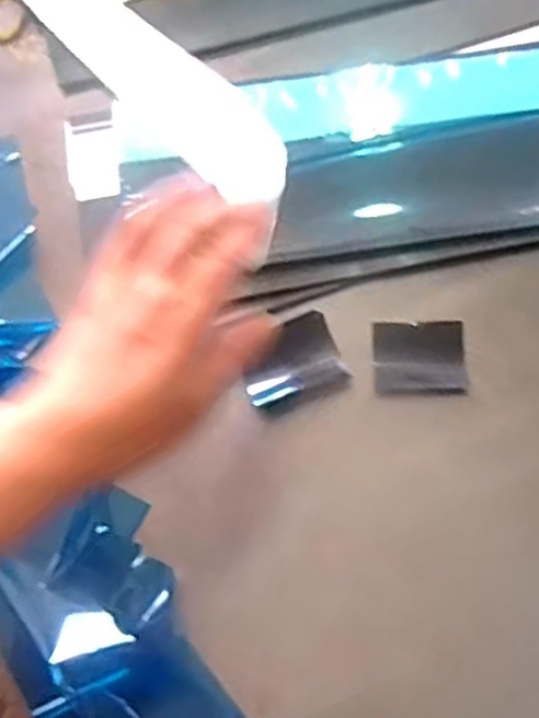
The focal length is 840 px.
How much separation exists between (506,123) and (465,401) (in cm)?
22.8

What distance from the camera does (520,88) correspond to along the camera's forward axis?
2.063 ft

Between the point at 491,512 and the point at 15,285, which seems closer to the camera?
the point at 491,512

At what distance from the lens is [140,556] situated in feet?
1.66

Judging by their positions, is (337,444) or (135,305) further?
(337,444)

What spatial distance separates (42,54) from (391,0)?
0.28 meters

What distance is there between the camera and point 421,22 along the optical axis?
656 millimetres

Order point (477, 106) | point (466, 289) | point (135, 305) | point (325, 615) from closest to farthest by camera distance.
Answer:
point (135, 305) < point (325, 615) < point (466, 289) < point (477, 106)

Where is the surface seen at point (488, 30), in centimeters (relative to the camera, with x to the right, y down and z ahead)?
(17.2, -25.9, 65.0)

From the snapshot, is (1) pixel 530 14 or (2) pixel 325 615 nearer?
(2) pixel 325 615

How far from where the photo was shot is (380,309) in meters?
0.55

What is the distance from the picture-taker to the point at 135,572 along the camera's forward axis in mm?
501

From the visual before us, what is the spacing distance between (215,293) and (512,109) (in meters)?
0.35

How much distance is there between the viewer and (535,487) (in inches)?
20.18

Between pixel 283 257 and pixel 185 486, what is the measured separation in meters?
0.16

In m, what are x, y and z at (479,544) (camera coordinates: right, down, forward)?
(0.126, 0.112, 0.505)

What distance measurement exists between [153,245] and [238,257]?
0.04 metres

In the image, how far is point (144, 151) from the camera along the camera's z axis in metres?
0.61

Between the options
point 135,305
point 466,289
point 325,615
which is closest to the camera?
point 135,305

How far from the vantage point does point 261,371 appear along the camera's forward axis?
536mm

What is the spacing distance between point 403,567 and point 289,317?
172 mm

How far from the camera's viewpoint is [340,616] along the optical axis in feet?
1.64

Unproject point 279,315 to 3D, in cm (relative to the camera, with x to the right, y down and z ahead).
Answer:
(0.7, -2.8, 54.9)
